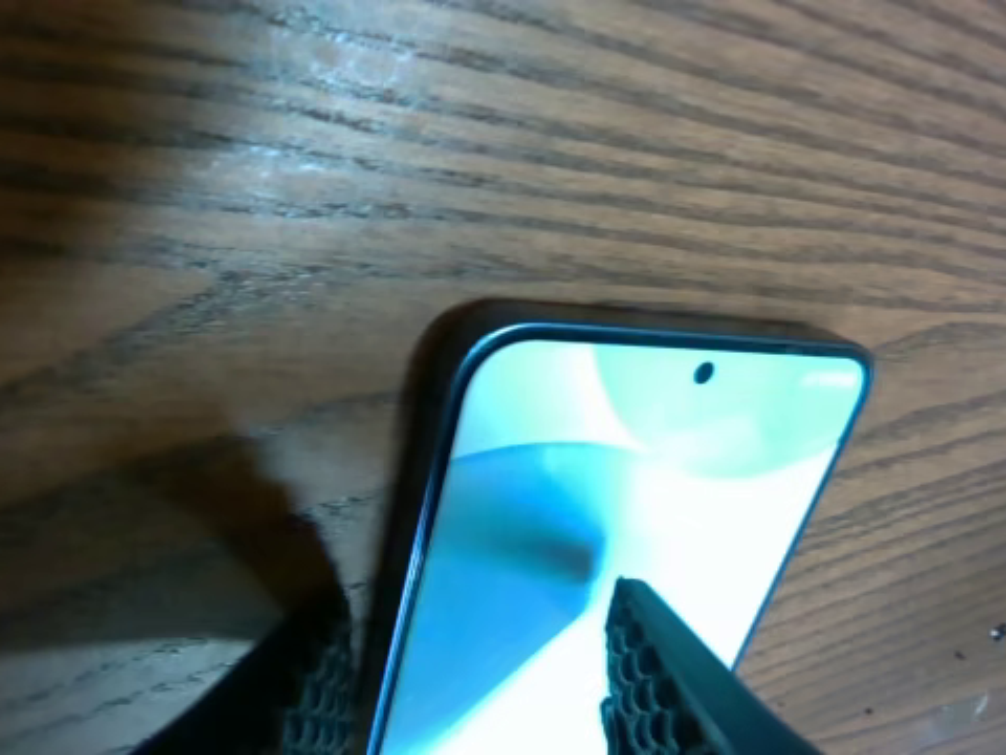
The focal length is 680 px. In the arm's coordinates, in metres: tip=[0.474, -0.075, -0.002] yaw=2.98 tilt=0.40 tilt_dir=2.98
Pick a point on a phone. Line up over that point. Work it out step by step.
Phone: pixel (629, 433)
Going straight down, the gripper lands at: (444, 617)
Offset right in the picture ≈ 0.026 m
Offset up in the picture ≈ 0.025 m
Picture right, in the arm's axes = (cos(yaw), sin(yaw)) = (cos(2.98), sin(2.98)) = (-0.987, 0.161)
Picture up, in the arm's axes = (-sin(yaw), cos(yaw)) = (-0.161, -0.987)
Move = offset right × picture right + offset up × picture up = 0.026 × (-0.987, 0.161) + 0.025 × (-0.161, -0.987) = (-0.030, -0.020) m
Target = tip + move = (0.474, -0.075) + (-0.030, -0.020) = (0.444, -0.095) m
Distance to move = √((-0.030)² + (-0.020)²) = 0.036 m
Lined up before the move (within 0.02 m)? 0.036 ≥ 0.02, so no
